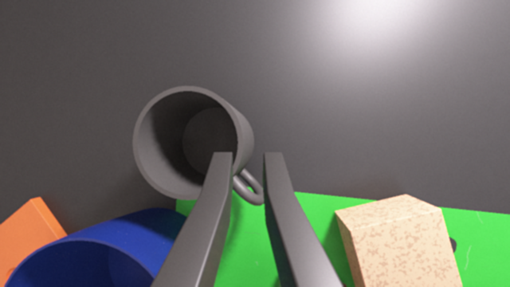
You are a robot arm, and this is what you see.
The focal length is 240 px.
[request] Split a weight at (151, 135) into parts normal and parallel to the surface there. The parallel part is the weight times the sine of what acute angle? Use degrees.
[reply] 90
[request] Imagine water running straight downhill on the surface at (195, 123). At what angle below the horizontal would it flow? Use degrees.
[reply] 1
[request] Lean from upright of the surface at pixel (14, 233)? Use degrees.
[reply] 90
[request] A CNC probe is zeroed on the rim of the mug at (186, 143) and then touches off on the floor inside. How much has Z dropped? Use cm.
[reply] 9.1
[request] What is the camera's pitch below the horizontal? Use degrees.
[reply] 84
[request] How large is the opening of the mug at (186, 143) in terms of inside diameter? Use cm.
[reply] 8.3
